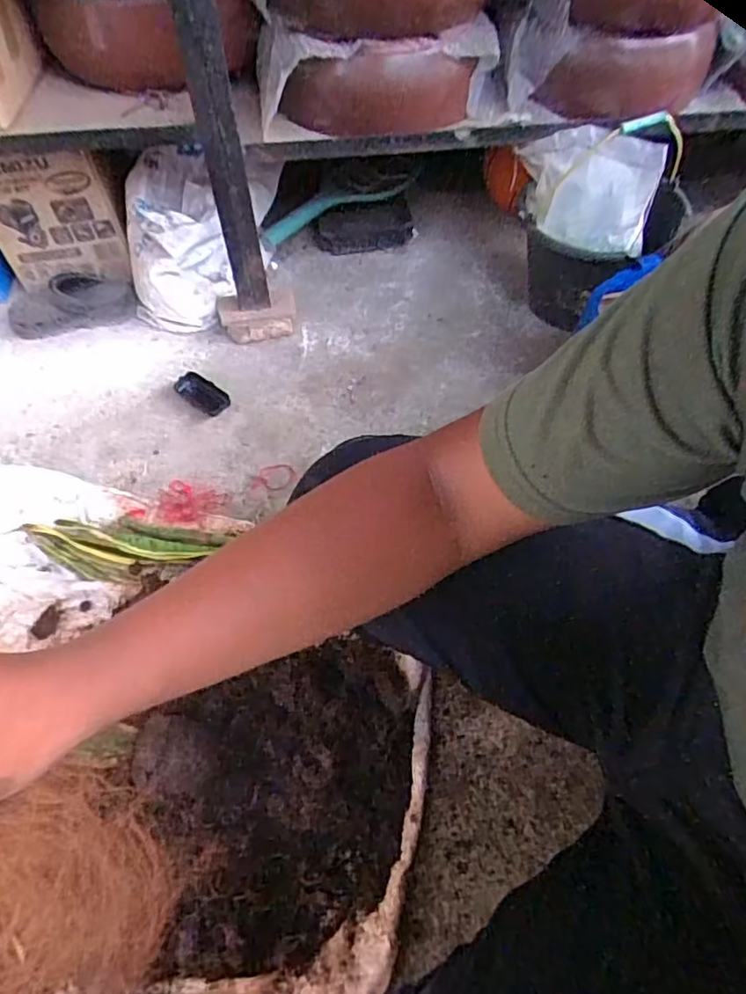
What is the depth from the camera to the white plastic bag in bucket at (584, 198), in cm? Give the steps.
Opposite edges: (516, 153), (667, 153)
Physical size parallel to the image plane ≈ 23.4 cm
Size in the image = 667 - 516 = 151 px
Focal length ≈ 600 px
Distance from the camera = focal length · physical size / size in the image = 600 · 23.4 / 151 = 93.0 cm
